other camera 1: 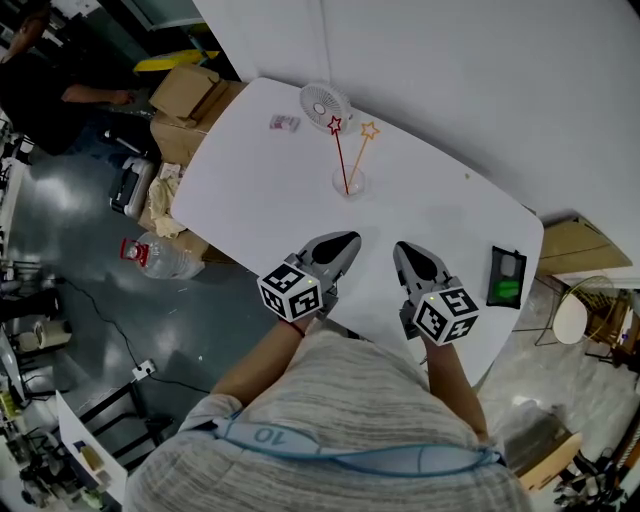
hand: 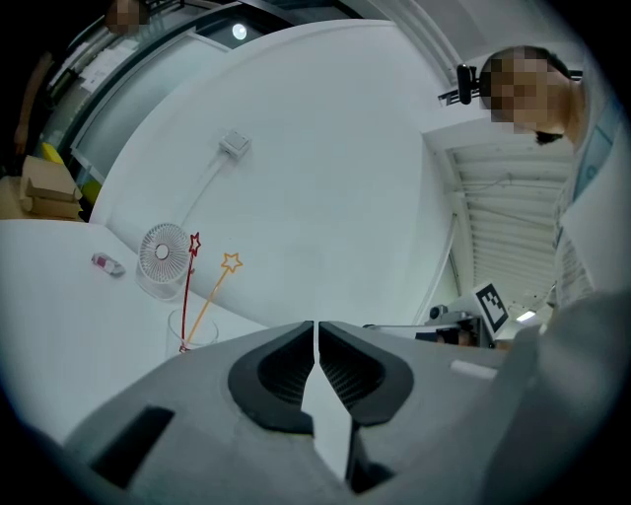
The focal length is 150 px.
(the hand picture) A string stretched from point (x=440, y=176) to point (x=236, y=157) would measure 172 cm.
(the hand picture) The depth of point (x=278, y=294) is 60 cm.
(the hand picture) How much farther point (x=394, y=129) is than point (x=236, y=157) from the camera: 32 cm.
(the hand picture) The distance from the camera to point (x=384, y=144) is 73 cm.
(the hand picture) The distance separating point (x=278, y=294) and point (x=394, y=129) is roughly 120 cm.
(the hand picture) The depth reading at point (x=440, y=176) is 113 cm.
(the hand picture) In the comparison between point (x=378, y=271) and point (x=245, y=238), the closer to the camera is point (x=245, y=238).
